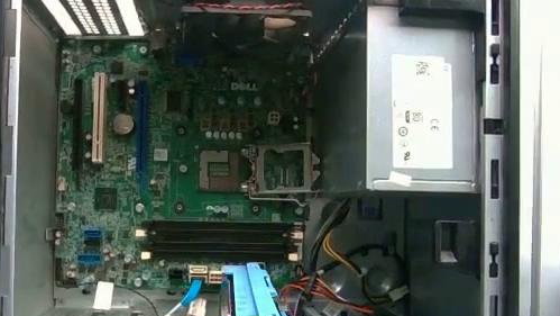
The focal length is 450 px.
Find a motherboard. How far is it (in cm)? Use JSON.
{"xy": [186, 164], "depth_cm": 43.6}
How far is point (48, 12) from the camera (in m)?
0.382
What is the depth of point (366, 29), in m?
0.306
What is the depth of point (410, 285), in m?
0.437
